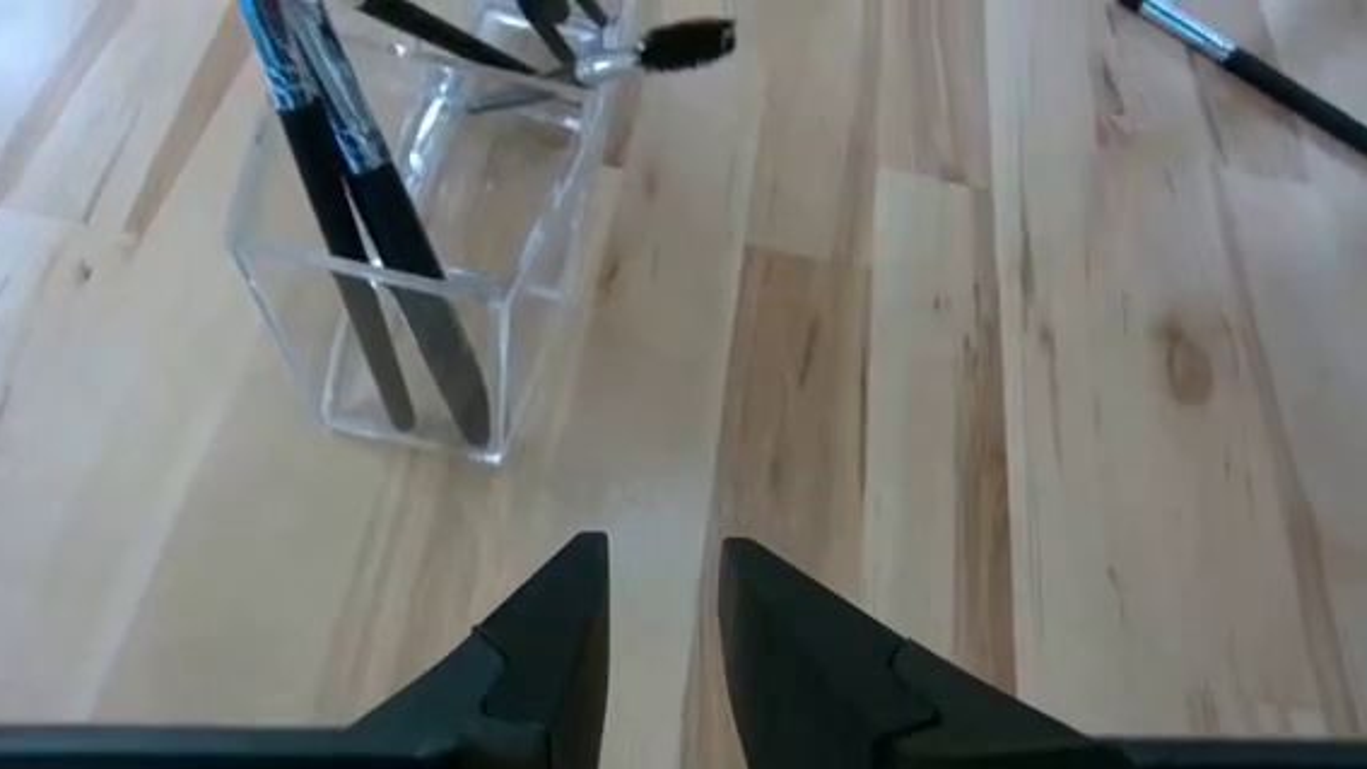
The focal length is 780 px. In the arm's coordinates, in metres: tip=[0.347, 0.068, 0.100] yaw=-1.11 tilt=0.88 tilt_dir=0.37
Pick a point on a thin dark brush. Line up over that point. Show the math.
Thin dark brush: at (690, 44)
Spot straight below the gripper: (612, 712)
Offset right in the picture ≈ 0.002 m
Offset up in the picture ≈ 0.089 m
Picture right, in the arm's axes = (cos(yaw), sin(yaw)) = (cos(-1.11), sin(-1.11)) = (0.445, -0.896)
Picture up, in the arm's axes = (-sin(yaw), cos(yaw)) = (0.896, 0.445)
Move = offset right · picture right + offset up · picture up = 0.002 · (0.445, -0.896) + 0.089 · (0.896, 0.445) = (0.081, 0.038) m
Target = tip + move = (0.347, 0.068) + (0.081, 0.038) = (0.428, 0.106) m
Distance to move = √(0.081² + 0.038²) = 0.089 m
Lined up already (within 0.02 m)? 0.089 ≥ 0.02, so no
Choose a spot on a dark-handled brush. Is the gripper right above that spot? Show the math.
Dark-handled brush: at (1254, 71)
Spot straight below the gripper: (612, 712)
Offset right in the picture ≈ 0.267 m
Offset up in the picture ≈ 0.254 m
Picture right, in the arm's axes = (cos(yaw), sin(yaw)) = (cos(-1.11), sin(-1.11)) = (0.445, -0.896)
Picture up, in the arm's axes = (-sin(yaw), cos(yaw)) = (0.896, 0.445)
Move = offset right · picture right + offset up · picture up = 0.267 · (0.445, -0.896) + 0.254 · (0.896, 0.445) = (0.346, -0.126) m
Target = tip + move = (0.347, 0.068) + (0.346, -0.126) = (0.693, -0.058) m
Distance to move = √(0.346² + (-0.126)²) = 0.368 m
Lined up (within 0.02 m)? 0.368 ≥ 0.02, so no
